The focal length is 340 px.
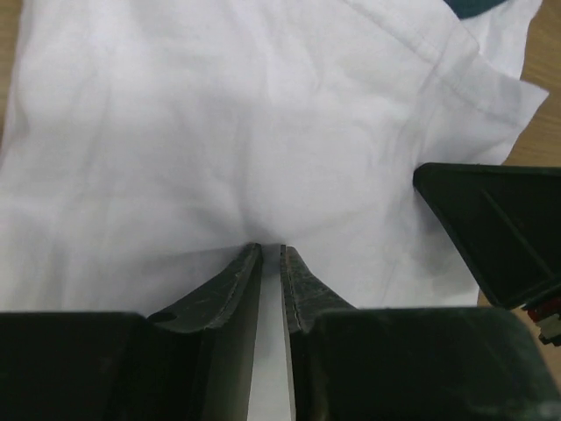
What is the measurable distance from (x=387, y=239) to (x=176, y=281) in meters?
0.107

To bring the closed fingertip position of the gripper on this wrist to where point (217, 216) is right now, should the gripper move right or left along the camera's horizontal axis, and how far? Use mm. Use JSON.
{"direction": "left", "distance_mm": 19}

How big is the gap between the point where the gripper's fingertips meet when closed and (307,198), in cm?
2.9

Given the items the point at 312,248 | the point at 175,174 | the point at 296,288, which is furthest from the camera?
the point at 312,248

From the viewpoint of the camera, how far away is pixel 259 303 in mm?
151

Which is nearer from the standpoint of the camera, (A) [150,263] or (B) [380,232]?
(A) [150,263]

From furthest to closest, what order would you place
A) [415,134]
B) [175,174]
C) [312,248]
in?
[415,134], [312,248], [175,174]

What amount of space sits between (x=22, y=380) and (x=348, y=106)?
0.489 feet

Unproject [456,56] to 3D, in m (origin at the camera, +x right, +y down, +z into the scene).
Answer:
(0.094, -0.086, 0.184)

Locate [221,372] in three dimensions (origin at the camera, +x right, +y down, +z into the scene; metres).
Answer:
(-0.012, 0.030, 0.066)

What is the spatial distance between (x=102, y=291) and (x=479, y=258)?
15.3 centimetres

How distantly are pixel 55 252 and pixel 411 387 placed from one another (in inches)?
4.66

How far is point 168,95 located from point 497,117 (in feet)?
0.621

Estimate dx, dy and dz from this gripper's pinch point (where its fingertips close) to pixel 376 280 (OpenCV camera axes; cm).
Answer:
(5.5, 1.8, 2.9)

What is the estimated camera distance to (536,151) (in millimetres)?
267

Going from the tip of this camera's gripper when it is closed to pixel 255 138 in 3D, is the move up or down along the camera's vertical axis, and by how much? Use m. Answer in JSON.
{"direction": "up", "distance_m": 0.047}

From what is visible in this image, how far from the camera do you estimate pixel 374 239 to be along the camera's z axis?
6.81 inches

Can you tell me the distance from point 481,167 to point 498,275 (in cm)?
4.8

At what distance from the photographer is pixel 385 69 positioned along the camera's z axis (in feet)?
0.528

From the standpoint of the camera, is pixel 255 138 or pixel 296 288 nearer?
pixel 296 288

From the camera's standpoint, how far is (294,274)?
0.350ft

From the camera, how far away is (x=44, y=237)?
10.9 centimetres

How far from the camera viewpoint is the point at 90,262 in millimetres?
116

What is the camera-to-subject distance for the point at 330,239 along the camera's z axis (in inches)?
6.32

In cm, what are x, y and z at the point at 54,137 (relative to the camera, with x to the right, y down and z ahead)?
(-7.1, -2.4, 10.6)

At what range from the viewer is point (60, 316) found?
3.5 centimetres

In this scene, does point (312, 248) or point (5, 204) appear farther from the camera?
point (312, 248)
